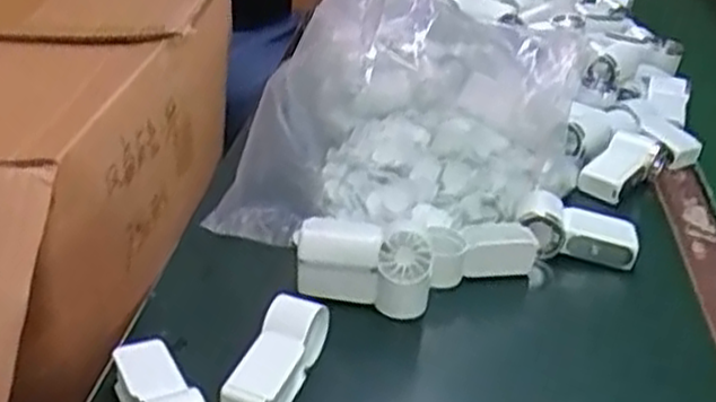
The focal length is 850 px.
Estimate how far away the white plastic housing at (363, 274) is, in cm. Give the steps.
Opposite edges: (298, 262), (431, 276)
Physical size ≈ 9.6 cm
Apparent size = √((431 - 298)² + (276 - 262)²) = 134 px
Distance from the camera = focal length · physical size / apparent size = 850 · 9.6 / 134 = 60.9 cm
